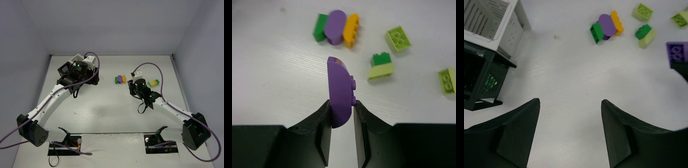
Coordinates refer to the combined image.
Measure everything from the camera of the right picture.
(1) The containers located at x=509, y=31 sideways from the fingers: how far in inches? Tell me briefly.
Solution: Best guess: 5.0 inches to the left.
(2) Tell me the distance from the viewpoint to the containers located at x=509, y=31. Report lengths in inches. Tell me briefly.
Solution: Estimated at 10.8 inches.
